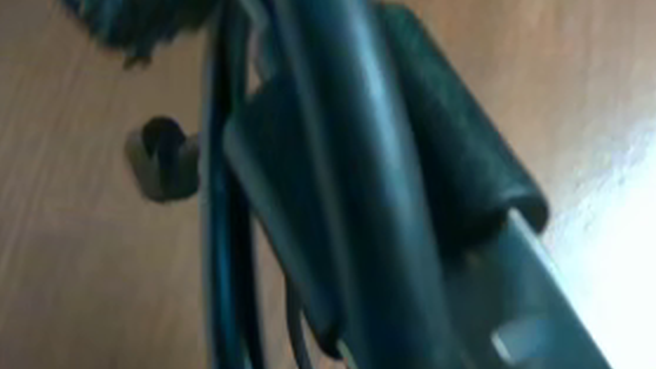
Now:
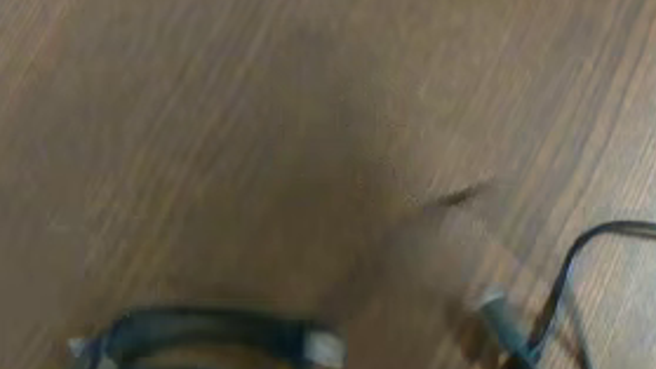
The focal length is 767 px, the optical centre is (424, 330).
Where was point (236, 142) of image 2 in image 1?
[1, 358]
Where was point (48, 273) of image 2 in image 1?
out of view
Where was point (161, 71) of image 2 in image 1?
out of view
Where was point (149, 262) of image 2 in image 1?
out of view
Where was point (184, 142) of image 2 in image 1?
out of view
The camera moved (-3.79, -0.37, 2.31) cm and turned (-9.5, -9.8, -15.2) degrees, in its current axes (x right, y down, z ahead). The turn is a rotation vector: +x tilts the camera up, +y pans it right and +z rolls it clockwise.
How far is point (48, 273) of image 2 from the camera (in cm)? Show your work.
Same point in image 1: out of view, so can't triangulate
Estimated depth ≈ 35.4 cm
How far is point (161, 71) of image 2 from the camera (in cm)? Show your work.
Same point in image 1: out of view, so can't triangulate
Estimated depth ≈ 37.4 cm
